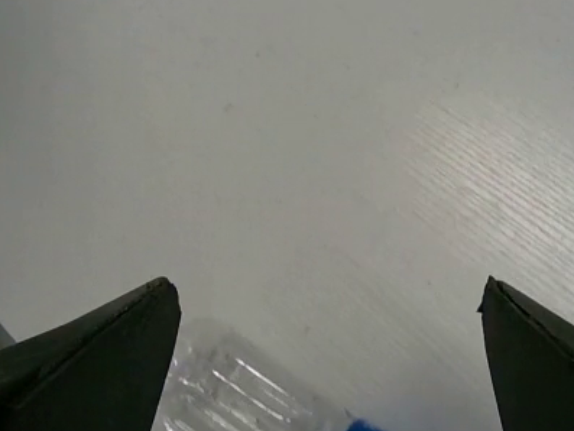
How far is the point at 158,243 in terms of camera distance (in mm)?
357

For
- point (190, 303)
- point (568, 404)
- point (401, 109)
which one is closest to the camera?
point (568, 404)

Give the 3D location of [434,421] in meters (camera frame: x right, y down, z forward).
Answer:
(0.075, 0.106, 0.280)

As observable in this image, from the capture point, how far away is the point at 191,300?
1.121 feet

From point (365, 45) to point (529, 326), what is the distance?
0.258 metres

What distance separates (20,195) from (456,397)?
1.014 feet

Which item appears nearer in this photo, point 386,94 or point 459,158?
point 459,158

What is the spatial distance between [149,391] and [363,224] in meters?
0.198

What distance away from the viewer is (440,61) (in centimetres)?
31.4

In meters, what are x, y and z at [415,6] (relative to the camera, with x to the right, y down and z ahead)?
(0.075, -0.121, 0.325)

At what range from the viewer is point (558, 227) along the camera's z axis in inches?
10.84

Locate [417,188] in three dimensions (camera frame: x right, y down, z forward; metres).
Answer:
(0.071, -0.015, 0.305)

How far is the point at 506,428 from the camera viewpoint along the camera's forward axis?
0.119 metres

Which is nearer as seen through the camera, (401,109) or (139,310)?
(139,310)

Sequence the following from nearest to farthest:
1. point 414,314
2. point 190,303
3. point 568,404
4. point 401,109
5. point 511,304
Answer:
point 568,404, point 511,304, point 414,314, point 401,109, point 190,303

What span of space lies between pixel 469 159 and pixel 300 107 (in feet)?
0.344

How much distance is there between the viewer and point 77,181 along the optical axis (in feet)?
1.270

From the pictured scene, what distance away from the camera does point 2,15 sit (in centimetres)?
43.8

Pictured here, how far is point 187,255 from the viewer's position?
0.348 meters

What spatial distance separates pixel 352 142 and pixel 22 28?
265 millimetres

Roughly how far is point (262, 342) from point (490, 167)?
15.9 centimetres

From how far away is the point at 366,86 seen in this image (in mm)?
327

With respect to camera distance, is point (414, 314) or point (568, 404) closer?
point (568, 404)
